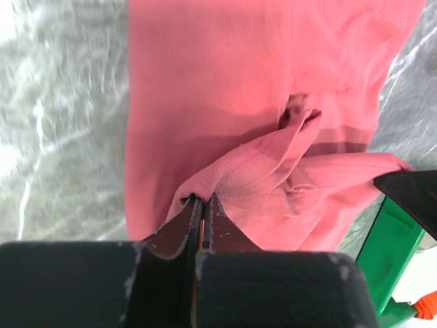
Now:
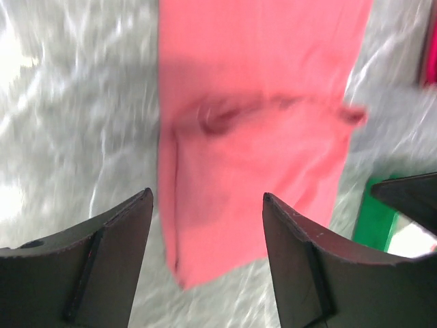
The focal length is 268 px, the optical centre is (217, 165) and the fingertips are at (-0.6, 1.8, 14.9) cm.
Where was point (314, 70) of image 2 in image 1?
[354, 45]
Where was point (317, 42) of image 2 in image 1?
[364, 7]
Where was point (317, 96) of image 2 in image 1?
[352, 80]
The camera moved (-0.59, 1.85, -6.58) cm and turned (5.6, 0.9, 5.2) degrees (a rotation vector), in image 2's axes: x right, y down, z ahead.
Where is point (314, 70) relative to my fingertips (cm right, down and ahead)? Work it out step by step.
Same point in image 1: (354, 45)
Lens distortion: small
Without the rotation = (354, 45) rotated by (-5.6, -0.9, -5.2) degrees = (334, 65)
Shift in x = 334 − 314 = 20 px
Pixels from centre = 334 − 217 = 117 px
Depth = (focal length × move right − pixels from centre × move ahead) ÷ shift = (268 × (-0.59) − 117 × (-6.58)) ÷ 20 = (-158.12 − (-769.86)) ÷ 20 = 611.74 ÷ 20 = 30.6 cm
Right of the camera ≈ 11.2 cm
Down from the camera ≈ -11.0 cm
Offset = (right, down, depth) − fingertips = (11.2, -11.0, 30.6) − (-0.6, 1.8, 14.9) = (11.8, -12.8, 15.7) cm
Between the fingers? no
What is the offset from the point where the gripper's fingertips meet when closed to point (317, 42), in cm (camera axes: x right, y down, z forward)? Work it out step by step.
Same point in image 1: (364, 7)
Lens distortion: small
Without the rotation = (364, 7) rotated by (-5.6, -0.9, -5.2) degrees = (338, 30)
Shift in x = 338 − 317 = 21 px
Pixels from centre = 338 − 217 = 121 px
Depth = (focal length × move right − pixels from centre × move ahead) ÷ shift = (268 × (-0.59) − 121 × (-6.58)) ÷ 21 = (-158.12 − (-796.18)) ÷ 21 = 638.06 ÷ 21 = 30.4 cm
Right of the camera ≈ 11.5 cm
Down from the camera ≈ -14.2 cm
Offset = (right, down, depth) − fingertips = (11.5, -14.2, 30.4) − (-0.6, 1.8, 14.9) = (12.1, -16.0, 15.5) cm
Between the fingers? no
